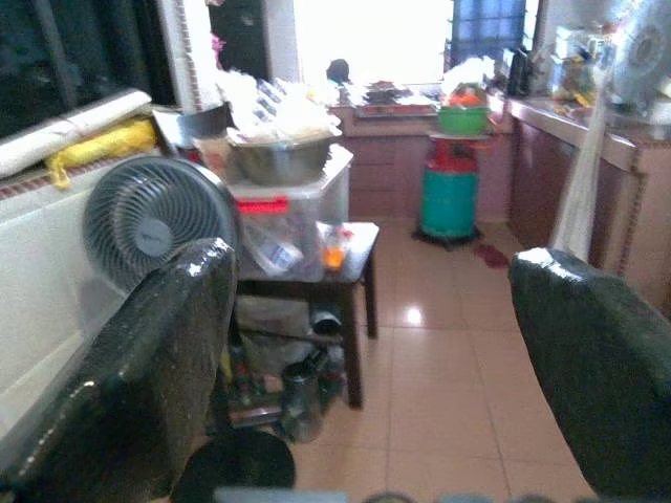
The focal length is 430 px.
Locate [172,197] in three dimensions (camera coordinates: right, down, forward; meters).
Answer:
(-0.262, -0.080, 0.677)

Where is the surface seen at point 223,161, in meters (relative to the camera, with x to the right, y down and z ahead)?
(-0.286, -0.217, 1.074)

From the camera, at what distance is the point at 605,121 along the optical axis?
121.6 centimetres

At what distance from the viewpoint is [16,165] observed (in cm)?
68.0

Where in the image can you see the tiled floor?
(409, 313)

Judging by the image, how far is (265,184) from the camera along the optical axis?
39.78 inches

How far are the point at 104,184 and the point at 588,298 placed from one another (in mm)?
746

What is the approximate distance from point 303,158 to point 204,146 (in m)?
0.268

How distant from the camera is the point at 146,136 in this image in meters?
0.971

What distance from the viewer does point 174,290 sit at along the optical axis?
7.2 centimetres

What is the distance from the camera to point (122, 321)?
0.064 metres

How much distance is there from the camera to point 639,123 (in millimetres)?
1124

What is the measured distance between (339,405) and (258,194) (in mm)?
670

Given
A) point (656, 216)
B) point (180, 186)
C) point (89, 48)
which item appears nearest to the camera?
point (180, 186)

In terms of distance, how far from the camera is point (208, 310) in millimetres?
81

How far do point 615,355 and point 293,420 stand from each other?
1143 millimetres

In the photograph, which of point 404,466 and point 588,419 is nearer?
point 588,419

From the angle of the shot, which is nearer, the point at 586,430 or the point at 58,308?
the point at 586,430
